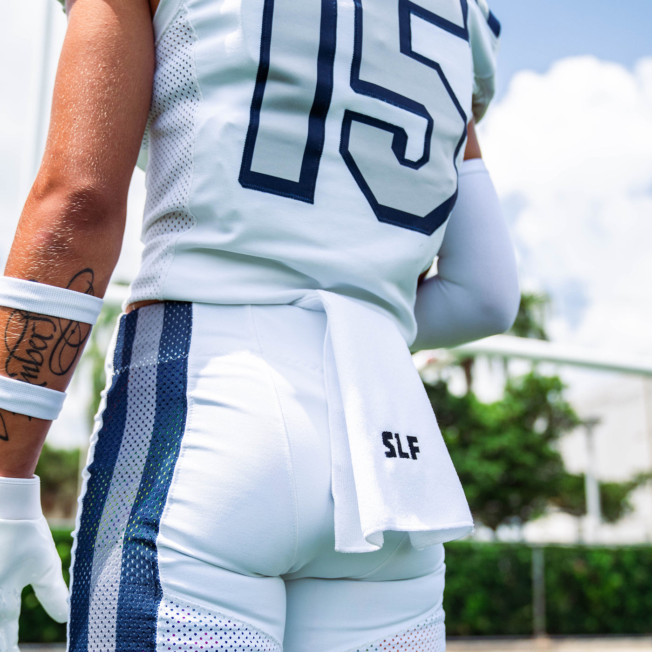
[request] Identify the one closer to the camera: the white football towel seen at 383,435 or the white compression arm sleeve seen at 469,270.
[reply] white football towel
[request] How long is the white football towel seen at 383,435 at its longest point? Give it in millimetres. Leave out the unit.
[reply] 266
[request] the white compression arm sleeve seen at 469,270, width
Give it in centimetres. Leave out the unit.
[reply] 10.6
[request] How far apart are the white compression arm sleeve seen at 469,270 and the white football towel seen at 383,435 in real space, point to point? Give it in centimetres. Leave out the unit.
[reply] 35.8
